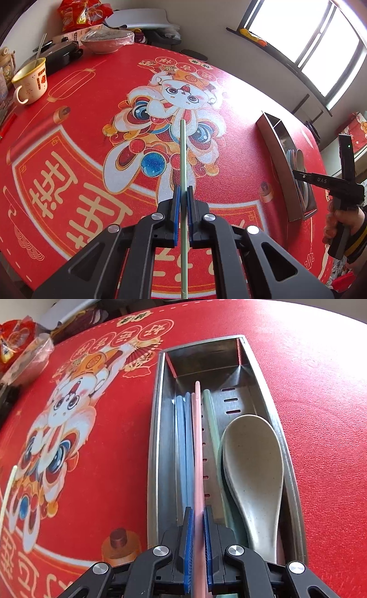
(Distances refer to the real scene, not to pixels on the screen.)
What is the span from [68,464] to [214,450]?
186 millimetres

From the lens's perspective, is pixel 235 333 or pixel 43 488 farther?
pixel 235 333

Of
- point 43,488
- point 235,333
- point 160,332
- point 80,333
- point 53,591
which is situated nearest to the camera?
point 53,591

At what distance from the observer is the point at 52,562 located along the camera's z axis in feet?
0.54

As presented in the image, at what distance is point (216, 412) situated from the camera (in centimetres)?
18.7

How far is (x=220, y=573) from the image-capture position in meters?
0.06

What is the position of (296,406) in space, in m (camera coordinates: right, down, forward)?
(0.112, -0.045, 0.167)

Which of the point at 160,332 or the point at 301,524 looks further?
the point at 160,332

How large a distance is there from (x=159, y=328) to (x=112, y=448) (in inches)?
9.94

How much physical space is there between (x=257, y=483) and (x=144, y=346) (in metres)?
0.29

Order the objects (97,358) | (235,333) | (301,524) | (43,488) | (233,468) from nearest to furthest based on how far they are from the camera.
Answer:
(301,524)
(233,468)
(43,488)
(235,333)
(97,358)

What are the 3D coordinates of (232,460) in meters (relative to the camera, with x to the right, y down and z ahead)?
(0.031, 0.007, 0.118)

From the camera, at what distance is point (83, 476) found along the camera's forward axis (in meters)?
0.20

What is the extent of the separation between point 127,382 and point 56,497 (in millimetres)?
181

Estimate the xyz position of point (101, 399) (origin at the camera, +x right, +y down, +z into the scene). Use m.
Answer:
(-0.119, -0.073, 0.257)

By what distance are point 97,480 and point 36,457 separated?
0.17 metres

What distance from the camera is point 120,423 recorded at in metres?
0.22

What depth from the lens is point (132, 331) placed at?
346 mm

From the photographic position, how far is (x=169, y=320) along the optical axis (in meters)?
0.33

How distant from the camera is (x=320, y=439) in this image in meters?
0.14

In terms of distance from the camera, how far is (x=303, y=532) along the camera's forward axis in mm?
86

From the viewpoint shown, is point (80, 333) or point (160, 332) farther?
point (80, 333)

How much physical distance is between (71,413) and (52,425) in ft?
0.16
